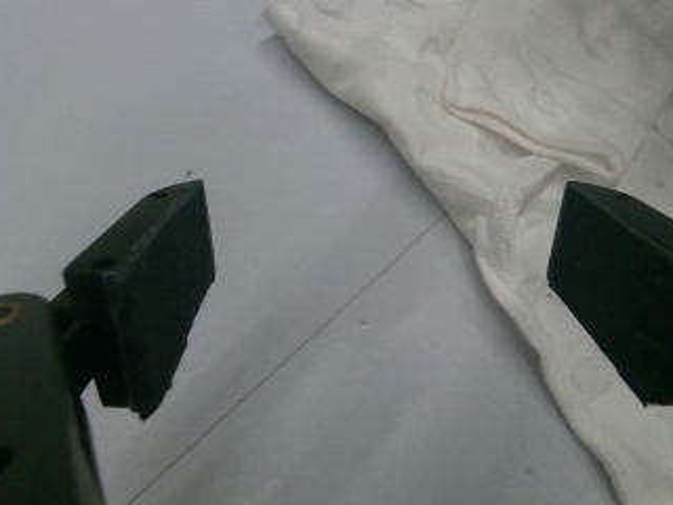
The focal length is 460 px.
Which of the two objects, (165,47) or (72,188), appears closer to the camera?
(72,188)

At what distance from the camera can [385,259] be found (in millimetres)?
162

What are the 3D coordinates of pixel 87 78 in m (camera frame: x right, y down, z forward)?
(-0.096, -0.067, 0.179)

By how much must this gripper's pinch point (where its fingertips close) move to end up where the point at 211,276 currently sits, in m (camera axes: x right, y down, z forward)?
(-0.039, 0.010, 0.005)

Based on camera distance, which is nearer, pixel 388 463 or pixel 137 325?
pixel 137 325

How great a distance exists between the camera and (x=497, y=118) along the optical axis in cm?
18.4

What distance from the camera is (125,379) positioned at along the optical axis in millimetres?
78

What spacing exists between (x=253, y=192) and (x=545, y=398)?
4.84 inches

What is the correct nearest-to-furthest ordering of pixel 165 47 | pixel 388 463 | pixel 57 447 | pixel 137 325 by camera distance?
pixel 57 447, pixel 137 325, pixel 388 463, pixel 165 47

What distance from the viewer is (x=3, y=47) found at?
180 mm

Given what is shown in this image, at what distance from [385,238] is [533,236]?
0.055m

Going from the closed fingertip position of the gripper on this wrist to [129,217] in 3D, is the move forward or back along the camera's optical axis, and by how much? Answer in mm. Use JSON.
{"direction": "back", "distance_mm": 18}

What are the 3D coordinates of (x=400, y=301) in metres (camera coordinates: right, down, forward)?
(0.022, 0.017, 0.156)

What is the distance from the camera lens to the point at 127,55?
18.6cm

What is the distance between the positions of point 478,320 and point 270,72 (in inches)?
5.09

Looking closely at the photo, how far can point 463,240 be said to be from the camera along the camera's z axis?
169mm

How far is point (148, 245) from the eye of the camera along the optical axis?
0.265ft

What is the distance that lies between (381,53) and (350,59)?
1.7 centimetres

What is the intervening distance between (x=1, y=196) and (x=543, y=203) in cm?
19.3

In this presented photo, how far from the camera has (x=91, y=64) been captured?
0.182m

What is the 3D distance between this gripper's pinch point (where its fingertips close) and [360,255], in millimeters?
55

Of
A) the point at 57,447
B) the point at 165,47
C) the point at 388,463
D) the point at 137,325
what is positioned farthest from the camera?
the point at 165,47

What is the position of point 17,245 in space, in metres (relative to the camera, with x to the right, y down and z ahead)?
(-0.102, -0.002, 0.149)

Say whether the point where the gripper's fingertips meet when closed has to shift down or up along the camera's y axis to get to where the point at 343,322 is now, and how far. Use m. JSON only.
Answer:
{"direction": "down", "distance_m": 0.028}

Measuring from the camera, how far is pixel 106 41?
0.187 m

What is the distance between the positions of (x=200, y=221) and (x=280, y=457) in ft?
0.241

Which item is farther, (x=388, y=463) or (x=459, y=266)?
(x=459, y=266)
